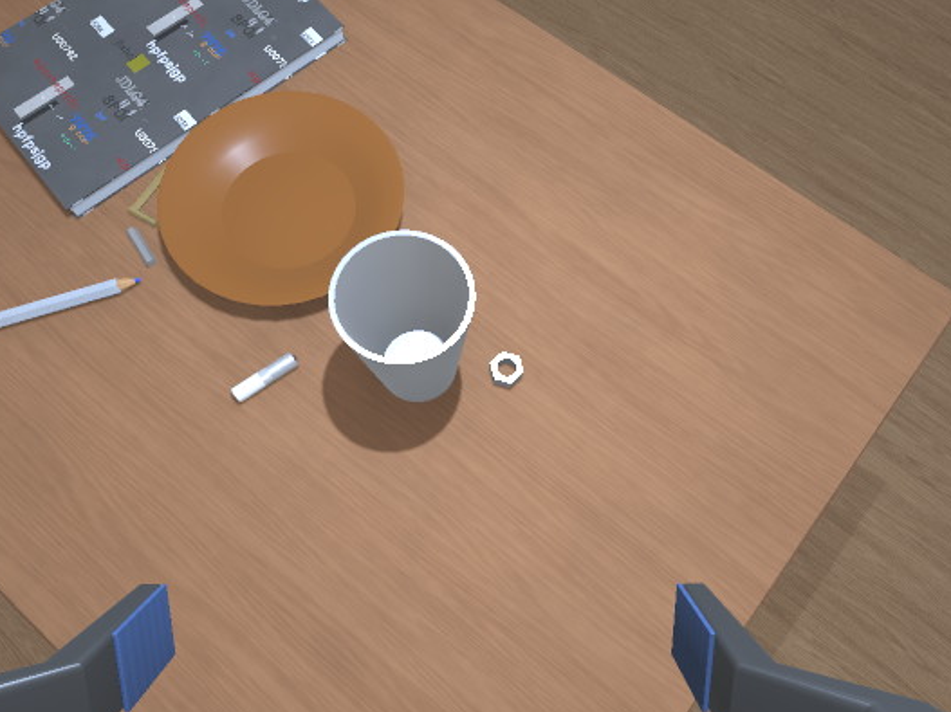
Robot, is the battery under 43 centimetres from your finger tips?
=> yes
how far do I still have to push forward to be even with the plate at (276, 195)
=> About 34.6 centimetres.
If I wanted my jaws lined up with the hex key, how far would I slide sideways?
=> Roughly 22.4 centimetres to the left.
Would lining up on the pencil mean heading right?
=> no
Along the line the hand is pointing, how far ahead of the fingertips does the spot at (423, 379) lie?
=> Roughly 22.1 centimetres ahead of the tips.
